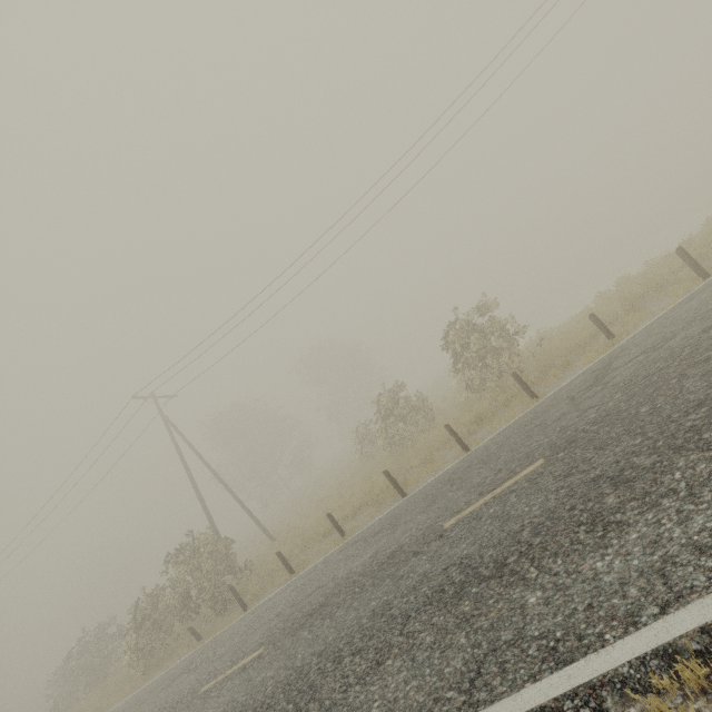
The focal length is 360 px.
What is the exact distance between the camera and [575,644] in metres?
3.19

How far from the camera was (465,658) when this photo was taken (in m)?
3.89

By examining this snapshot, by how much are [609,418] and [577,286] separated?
2933 centimetres

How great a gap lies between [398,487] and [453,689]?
7786 millimetres

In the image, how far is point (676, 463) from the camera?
4086 mm

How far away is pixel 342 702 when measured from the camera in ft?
15.3

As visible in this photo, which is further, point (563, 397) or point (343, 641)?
point (563, 397)

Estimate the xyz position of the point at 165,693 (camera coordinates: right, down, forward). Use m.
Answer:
(-5.61, 9.94, 10.48)

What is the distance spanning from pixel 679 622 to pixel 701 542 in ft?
2.58

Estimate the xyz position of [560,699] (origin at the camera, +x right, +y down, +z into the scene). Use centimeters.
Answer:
(168, 283, 294)

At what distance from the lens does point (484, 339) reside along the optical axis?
1434cm

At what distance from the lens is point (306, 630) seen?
23.7 feet

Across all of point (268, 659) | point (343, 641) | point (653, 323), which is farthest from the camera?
point (653, 323)

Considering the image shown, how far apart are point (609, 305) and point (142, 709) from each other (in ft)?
66.1

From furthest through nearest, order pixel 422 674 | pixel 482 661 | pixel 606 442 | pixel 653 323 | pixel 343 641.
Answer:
pixel 653 323
pixel 343 641
pixel 606 442
pixel 422 674
pixel 482 661

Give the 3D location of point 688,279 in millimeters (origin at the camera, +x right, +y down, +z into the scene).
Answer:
(9204, -2112, 9867)

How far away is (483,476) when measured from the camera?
25.0ft

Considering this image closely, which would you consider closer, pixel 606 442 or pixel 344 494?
pixel 606 442

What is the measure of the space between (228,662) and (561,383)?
1144 cm

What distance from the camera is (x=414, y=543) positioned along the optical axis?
7.14 m

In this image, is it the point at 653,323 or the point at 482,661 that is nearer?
the point at 482,661
